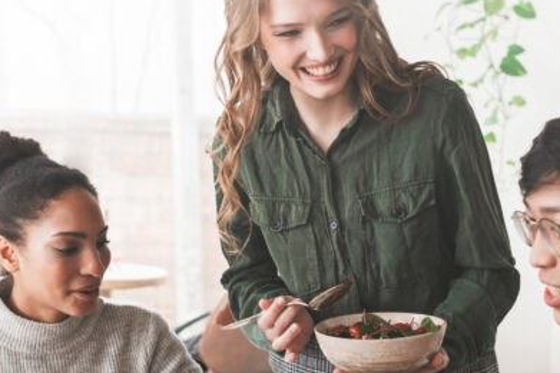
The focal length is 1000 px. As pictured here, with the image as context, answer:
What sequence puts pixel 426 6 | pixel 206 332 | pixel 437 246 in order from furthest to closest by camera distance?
pixel 426 6
pixel 206 332
pixel 437 246

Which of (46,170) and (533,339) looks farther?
(533,339)

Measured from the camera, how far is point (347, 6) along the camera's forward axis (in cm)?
180

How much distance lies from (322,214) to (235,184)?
8.4 inches

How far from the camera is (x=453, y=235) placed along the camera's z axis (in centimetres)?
189

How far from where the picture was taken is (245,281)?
2.04m

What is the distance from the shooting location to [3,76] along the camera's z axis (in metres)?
4.63

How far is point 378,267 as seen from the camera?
1.86 m

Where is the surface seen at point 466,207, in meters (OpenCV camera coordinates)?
(0.33, 0.04, 1.80)

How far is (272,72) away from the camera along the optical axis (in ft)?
6.55

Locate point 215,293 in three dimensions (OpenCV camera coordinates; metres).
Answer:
(-0.31, 0.52, 4.90)

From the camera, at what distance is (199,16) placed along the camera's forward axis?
4.77 metres

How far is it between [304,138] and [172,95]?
9.73 ft

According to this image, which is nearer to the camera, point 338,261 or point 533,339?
point 338,261

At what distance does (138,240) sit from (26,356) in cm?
297

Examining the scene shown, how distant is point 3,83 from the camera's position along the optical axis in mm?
4631

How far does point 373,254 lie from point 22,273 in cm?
68

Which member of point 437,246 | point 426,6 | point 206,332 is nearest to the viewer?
point 437,246

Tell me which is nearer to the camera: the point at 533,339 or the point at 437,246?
the point at 437,246

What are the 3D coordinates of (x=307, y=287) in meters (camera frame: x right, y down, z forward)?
(0.05, 0.19, 1.93)

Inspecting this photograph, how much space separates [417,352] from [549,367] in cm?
304

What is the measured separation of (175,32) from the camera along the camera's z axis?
4.74 m

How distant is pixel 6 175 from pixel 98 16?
2.83m
